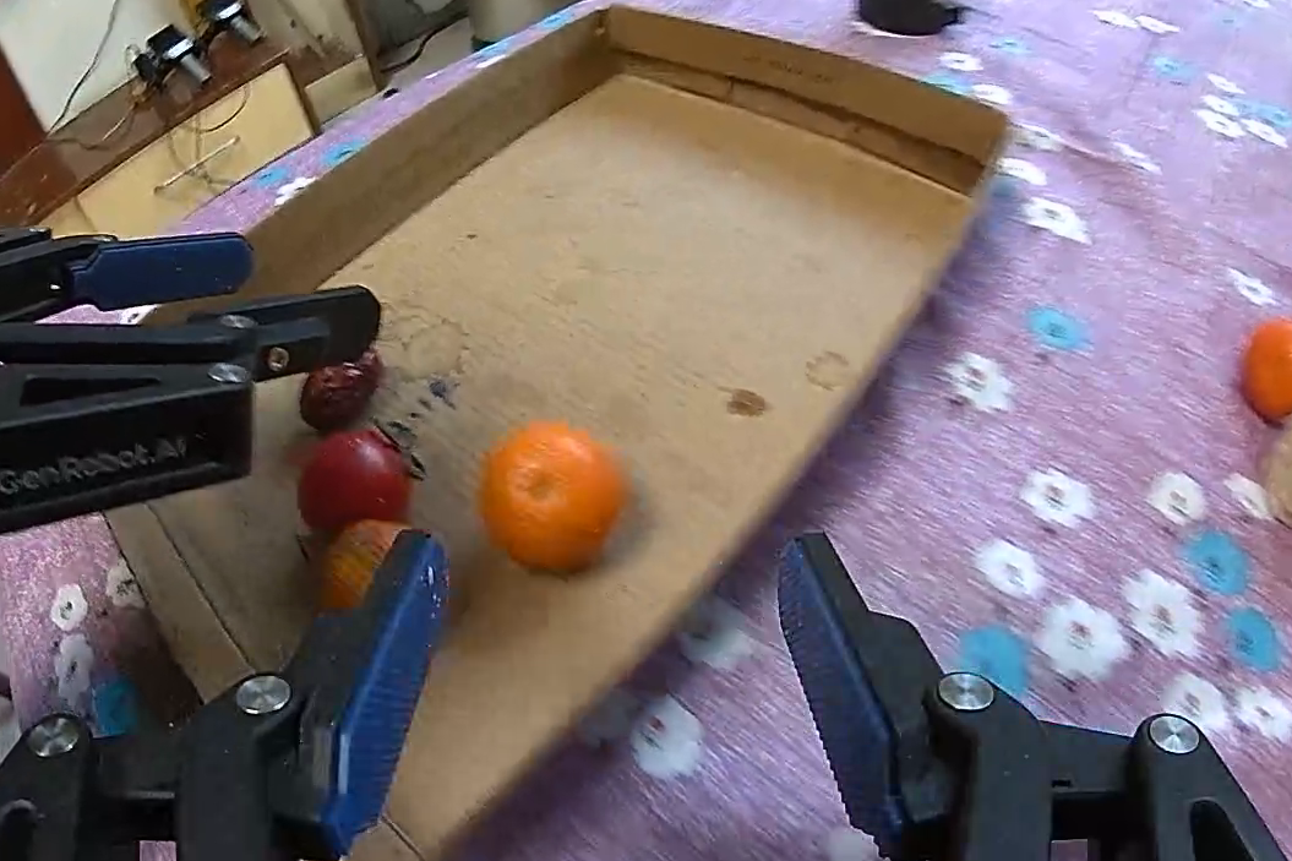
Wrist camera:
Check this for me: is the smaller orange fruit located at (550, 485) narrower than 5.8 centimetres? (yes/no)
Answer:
Yes.
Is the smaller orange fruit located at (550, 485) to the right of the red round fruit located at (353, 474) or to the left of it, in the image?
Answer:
Right.
